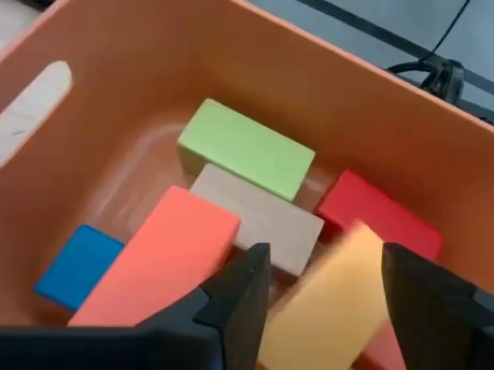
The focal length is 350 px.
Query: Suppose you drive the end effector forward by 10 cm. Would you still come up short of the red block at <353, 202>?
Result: No
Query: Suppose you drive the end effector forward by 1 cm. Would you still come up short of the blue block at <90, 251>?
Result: Yes
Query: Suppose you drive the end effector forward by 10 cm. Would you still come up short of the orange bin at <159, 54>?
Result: No
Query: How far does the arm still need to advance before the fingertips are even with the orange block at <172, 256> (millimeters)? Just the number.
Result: 5
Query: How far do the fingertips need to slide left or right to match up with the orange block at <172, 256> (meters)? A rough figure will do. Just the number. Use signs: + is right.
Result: -0.05
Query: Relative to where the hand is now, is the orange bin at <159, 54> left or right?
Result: left
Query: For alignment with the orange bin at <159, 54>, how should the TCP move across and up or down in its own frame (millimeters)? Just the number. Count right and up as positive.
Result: [-70, 60]
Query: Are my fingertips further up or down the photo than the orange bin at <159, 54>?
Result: Down
